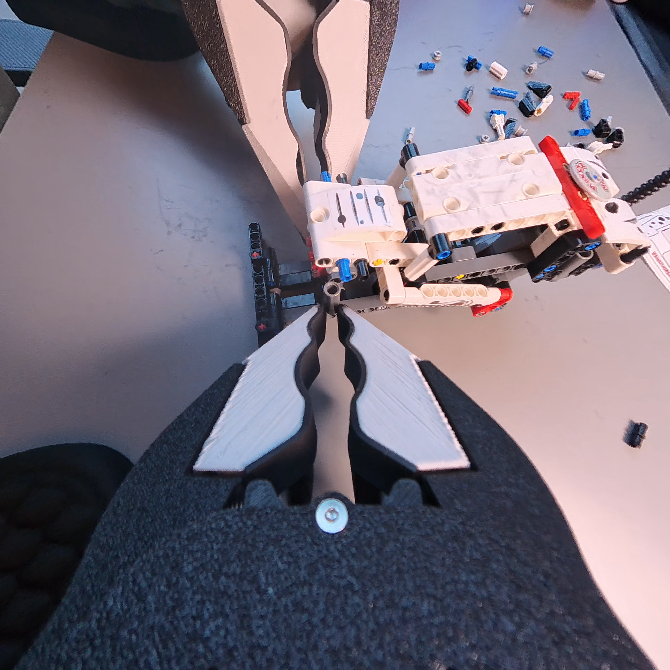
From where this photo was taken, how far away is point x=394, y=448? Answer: 6.8 cm.
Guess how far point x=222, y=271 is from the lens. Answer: 18.5 cm.
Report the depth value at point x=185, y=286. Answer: 18.0 cm.
